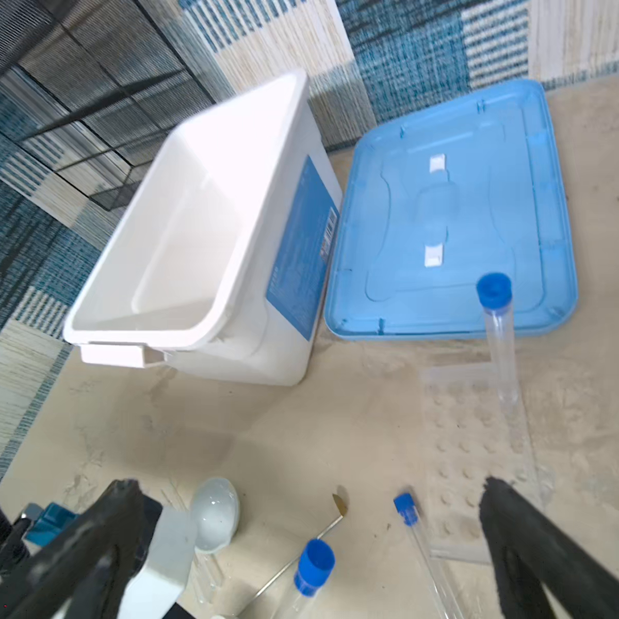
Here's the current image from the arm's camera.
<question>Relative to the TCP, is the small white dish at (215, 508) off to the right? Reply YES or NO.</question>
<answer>NO</answer>
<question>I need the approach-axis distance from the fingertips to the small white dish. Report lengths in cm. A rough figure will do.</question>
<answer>18 centimetres</answer>
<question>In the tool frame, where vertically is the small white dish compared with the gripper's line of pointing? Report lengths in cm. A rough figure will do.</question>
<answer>26 centimetres down</answer>
